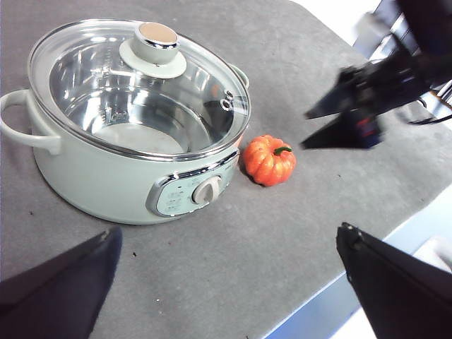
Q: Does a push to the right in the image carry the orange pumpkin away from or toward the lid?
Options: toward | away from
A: away from
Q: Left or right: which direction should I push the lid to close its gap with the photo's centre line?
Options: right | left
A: right
